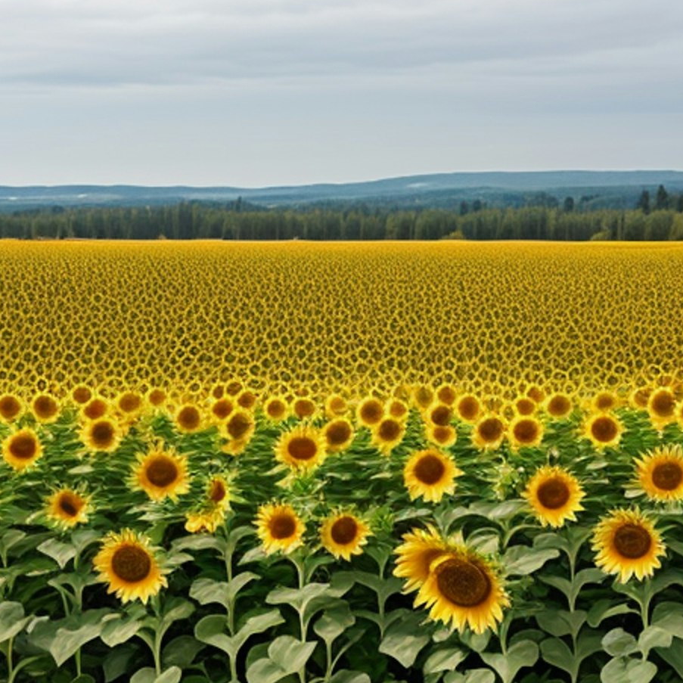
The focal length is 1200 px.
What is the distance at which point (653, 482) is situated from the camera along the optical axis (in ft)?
18.0

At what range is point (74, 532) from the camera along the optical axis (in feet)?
18.6

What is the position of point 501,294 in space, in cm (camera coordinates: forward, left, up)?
(2438, -323, 95)

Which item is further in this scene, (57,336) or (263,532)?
(57,336)

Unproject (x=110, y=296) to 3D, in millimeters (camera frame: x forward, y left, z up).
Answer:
(26472, 5096, 999)

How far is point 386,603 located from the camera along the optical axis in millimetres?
5736

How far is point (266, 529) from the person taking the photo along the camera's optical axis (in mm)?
5392

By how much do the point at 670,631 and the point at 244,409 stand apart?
99.3 inches

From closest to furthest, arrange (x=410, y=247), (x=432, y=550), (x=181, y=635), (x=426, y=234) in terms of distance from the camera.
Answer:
1. (x=432, y=550)
2. (x=181, y=635)
3. (x=410, y=247)
4. (x=426, y=234)

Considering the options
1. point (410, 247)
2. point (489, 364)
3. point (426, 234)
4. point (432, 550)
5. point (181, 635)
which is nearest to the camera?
point (432, 550)

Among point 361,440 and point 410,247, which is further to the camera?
point 410,247

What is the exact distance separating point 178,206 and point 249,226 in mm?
5891

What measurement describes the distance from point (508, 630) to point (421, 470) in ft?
2.76

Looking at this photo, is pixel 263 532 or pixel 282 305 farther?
pixel 282 305

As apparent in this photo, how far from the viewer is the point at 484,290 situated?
25428 mm

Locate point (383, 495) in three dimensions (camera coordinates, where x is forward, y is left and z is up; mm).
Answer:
(5890, -208, -753)

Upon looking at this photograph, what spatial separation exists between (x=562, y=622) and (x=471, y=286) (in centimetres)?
2121

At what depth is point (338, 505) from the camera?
222 inches

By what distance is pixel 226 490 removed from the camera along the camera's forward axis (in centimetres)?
557

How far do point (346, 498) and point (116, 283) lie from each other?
73.5 ft

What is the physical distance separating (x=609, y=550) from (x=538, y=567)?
31 centimetres

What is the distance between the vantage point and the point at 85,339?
21.8 m

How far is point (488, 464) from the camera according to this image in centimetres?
607
